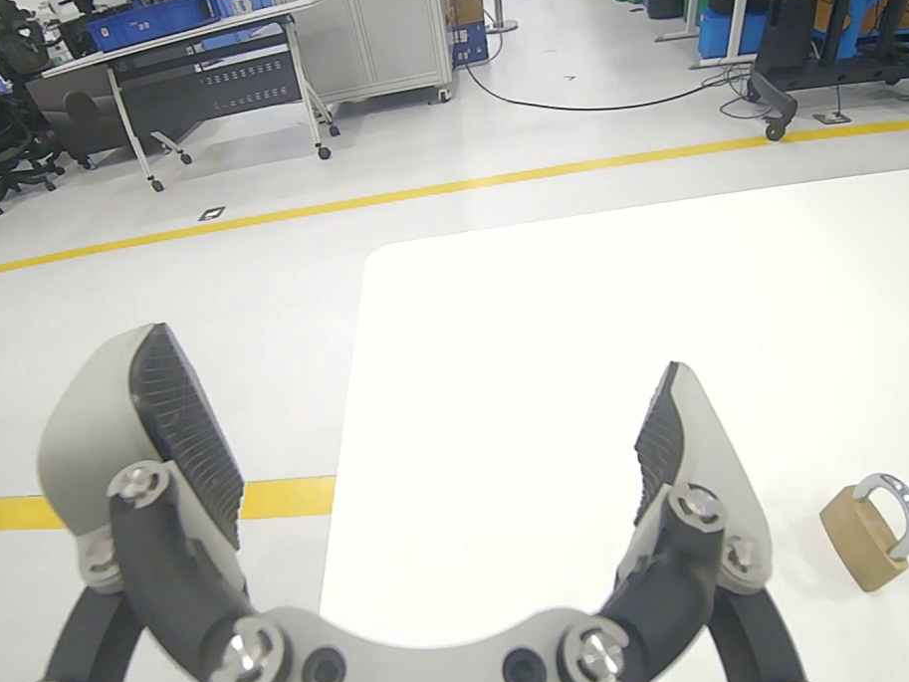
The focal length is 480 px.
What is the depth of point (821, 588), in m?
0.235
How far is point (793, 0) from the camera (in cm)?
185.4
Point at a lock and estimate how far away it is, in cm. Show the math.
Position in the image: (870, 533)
Edge pixels: (850, 486), (906, 570)
Apparent span = sqrt((906 - 850)**2 + (570 - 486)**2) = 101 px
Real span ~ 4.4 cm
Distance = focal length * real span / apparent span = 480 * 4.4 / 101 = 20.9 cm
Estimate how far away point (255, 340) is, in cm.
165.6
